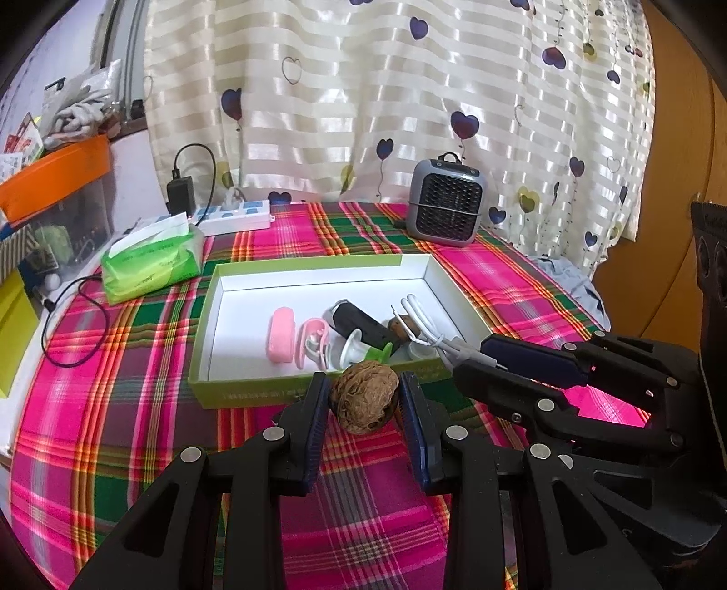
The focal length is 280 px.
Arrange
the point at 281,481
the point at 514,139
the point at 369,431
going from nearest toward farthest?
the point at 281,481
the point at 369,431
the point at 514,139

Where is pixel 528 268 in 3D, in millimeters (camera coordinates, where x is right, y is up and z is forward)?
(286, 69, 422)

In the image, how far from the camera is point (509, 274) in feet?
1.283

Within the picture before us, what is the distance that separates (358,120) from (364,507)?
0.549m

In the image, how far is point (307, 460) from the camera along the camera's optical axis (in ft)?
0.231

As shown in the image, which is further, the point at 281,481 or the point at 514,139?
the point at 514,139

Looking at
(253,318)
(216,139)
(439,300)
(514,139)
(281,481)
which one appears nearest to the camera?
(281,481)

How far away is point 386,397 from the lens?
10.4 cm

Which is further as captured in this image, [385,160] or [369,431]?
[385,160]

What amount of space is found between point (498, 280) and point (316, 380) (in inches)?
13.54

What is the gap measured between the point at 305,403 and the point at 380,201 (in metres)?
0.542

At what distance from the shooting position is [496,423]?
193 millimetres

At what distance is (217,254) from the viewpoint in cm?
34.2

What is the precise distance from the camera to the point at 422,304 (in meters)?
0.299

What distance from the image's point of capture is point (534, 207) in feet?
2.043

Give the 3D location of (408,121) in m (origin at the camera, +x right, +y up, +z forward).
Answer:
(0.086, 0.356, 0.442)

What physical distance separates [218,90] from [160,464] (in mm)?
513

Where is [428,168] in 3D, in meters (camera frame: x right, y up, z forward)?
(0.095, 0.204, 0.364)

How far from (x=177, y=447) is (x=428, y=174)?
0.429 metres

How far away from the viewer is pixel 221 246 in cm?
36.2

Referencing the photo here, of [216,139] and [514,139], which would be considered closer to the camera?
[216,139]

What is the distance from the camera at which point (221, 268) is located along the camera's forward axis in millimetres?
259

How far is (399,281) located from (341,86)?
380 millimetres
